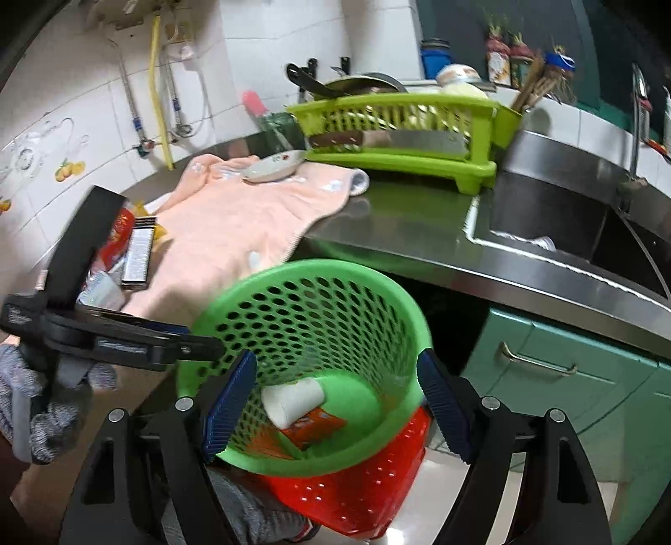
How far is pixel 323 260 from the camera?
1.140ft

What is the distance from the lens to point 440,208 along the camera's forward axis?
1.214 ft

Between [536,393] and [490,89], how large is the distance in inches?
21.27

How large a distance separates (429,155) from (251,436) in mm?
517

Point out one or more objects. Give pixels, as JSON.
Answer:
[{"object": "sink", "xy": [587, 234]}]

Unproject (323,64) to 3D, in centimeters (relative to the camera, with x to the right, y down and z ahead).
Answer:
(-3.6, -70.3, 59.7)

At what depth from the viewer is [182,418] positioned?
6.3cm

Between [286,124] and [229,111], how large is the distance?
0.678 feet

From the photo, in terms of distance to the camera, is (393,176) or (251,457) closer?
(251,457)

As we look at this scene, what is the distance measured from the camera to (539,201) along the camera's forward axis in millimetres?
468

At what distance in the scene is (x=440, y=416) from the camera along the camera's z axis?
8.3 cm

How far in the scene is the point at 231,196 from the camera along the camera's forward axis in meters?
0.530

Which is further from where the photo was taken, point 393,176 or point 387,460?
point 393,176

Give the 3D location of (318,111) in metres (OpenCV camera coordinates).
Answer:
(-0.032, -0.344, 0.426)

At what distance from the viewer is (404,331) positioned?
0.897 feet

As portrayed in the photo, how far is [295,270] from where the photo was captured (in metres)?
0.351

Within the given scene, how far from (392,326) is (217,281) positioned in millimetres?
235

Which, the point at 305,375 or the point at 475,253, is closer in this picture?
the point at 475,253
